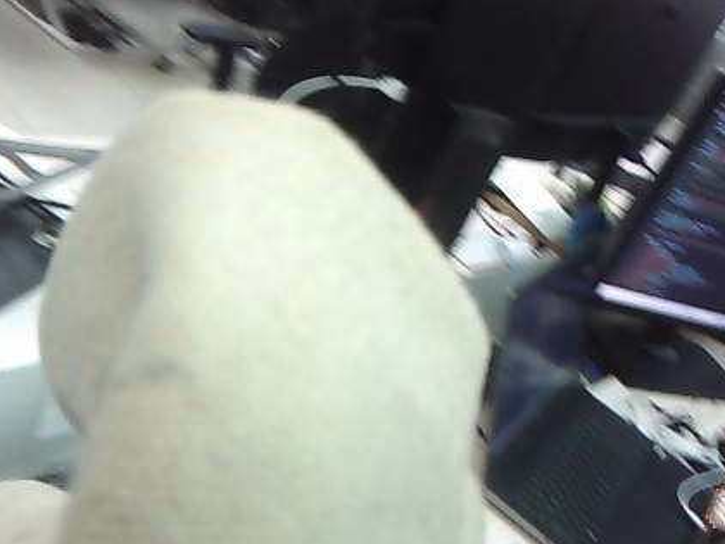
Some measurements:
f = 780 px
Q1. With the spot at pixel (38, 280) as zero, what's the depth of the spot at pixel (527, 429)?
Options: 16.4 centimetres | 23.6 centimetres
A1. 16.4 centimetres

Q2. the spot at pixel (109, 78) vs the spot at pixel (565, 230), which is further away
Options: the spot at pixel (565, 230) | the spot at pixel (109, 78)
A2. the spot at pixel (109, 78)

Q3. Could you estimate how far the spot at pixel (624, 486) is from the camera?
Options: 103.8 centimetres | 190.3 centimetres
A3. 103.8 centimetres

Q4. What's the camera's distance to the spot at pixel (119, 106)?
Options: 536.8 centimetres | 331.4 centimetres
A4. 331.4 centimetres

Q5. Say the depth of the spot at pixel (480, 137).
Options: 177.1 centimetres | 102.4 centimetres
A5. 102.4 centimetres

